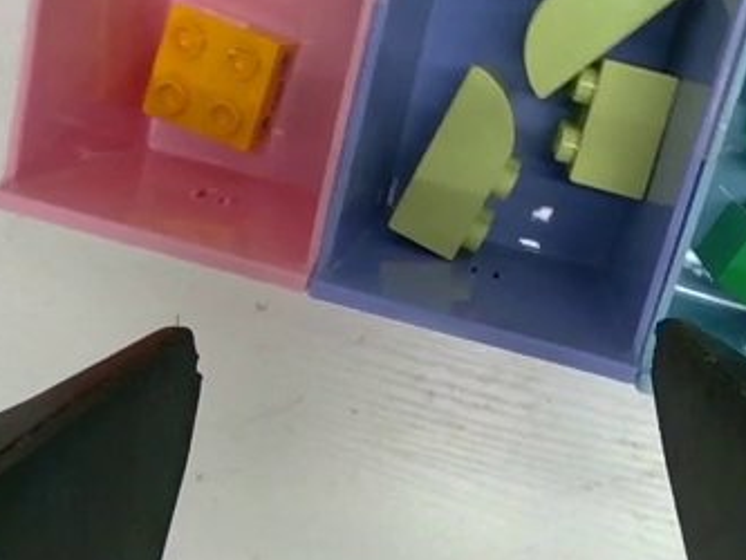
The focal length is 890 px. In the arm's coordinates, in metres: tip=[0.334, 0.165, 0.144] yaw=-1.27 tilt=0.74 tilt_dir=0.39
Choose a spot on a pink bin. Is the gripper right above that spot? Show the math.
Pink bin: pixel (99, 169)
Going straight down, the gripper lands at: (455, 275)
Error right in the image: about -0.093 m
Error up in the image: about 0.025 m
Image right, in the arm's axes = (cos(yaw), sin(yaw)) = (cos(-1.27), sin(-1.27)) = (0.296, -0.955)
Image up, in the arm's axes = (-sin(yaw), cos(yaw)) = (0.955, 0.296)
Move = error right * image right + error up * image up = -0.093 * (0.296, -0.955) + 0.025 * (0.955, 0.296) = (-0.004, 0.096) m
Target = tip + move = (0.334, 0.165) + (-0.004, 0.096) = (0.330, 0.261) m
Length of the move = sqrt((-0.004)^2 + 0.096^2) = 0.096 m
Lined up (within 0.02 m)? 0.096 >= 0.02, so no
